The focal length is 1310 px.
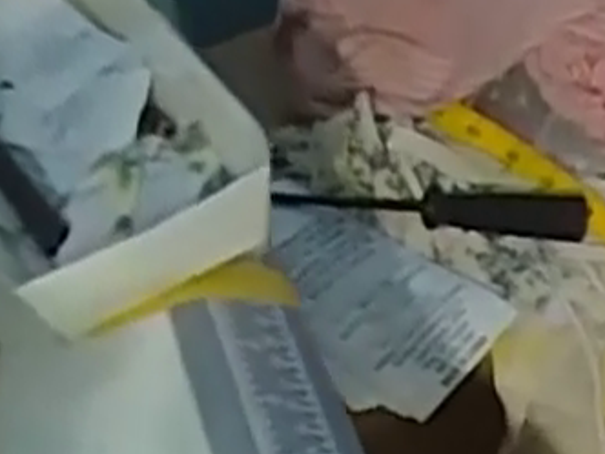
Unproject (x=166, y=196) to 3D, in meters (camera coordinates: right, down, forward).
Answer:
(-0.045, -0.010, 0.444)

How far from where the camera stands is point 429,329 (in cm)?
61.5

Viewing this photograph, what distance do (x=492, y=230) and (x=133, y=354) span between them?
0.918 ft

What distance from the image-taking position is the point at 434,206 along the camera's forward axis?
0.644 meters

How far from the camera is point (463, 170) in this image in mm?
657

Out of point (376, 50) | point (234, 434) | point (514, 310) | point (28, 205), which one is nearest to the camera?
point (234, 434)

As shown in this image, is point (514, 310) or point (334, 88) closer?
point (514, 310)

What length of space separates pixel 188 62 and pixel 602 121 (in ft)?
0.826

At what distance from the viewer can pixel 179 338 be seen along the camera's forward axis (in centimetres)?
40.4

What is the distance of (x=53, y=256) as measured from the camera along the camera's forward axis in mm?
433

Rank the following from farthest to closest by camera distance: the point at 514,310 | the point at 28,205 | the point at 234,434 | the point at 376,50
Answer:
the point at 376,50 → the point at 514,310 → the point at 28,205 → the point at 234,434

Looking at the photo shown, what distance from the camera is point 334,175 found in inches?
26.82

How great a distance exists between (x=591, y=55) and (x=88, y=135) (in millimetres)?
261

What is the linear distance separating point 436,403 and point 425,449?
33 millimetres

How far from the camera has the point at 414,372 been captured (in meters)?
0.605

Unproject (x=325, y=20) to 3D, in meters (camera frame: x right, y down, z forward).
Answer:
(0.013, -0.111, 0.719)

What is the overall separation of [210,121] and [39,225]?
2.60 inches

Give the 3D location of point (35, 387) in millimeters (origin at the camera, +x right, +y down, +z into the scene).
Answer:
(-79, 48, 398)

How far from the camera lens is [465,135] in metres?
0.662

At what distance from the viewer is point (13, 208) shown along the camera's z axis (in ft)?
1.485

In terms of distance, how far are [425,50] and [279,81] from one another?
9.2 centimetres

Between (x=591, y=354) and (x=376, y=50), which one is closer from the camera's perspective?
(x=591, y=354)

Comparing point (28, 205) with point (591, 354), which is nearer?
point (28, 205)
